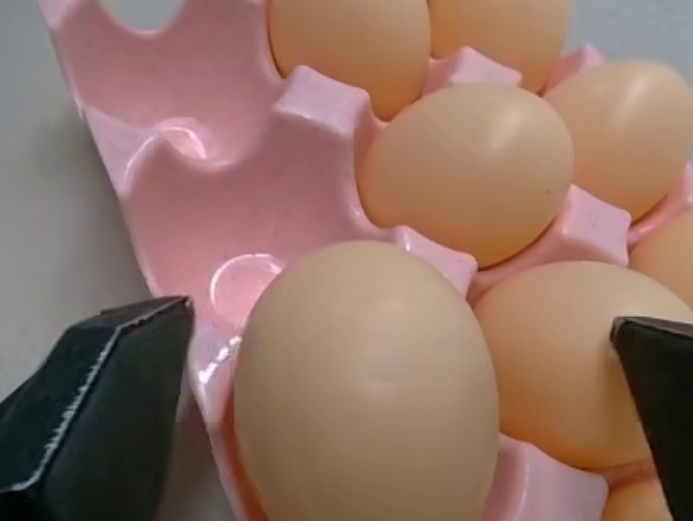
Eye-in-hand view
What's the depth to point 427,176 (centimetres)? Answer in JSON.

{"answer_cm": 13.2}

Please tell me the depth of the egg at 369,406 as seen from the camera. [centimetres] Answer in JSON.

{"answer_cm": 8.7}

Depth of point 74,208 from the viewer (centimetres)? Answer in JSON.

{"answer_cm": 14.7}

